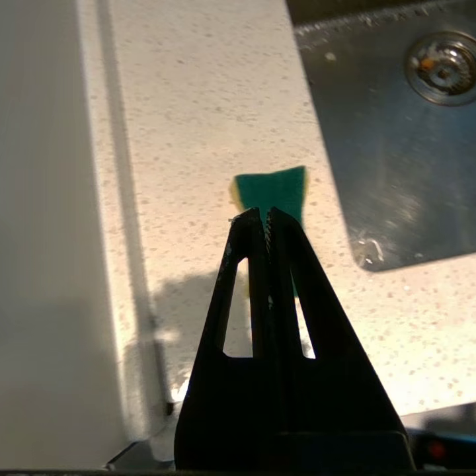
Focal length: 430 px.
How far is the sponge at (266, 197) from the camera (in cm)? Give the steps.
Real size ≈ 5.4 cm
Edge pixels: (233, 201), (305, 194)
Size in pixels = √((305 - 233)² + (201 - 194)²) = 72 px
Depth = focal length × real size / size in pixels = 430 × 5.4 / 72 = 32.2 cm
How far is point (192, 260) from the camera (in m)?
0.326
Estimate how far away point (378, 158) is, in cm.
57.0
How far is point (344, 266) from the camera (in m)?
0.315
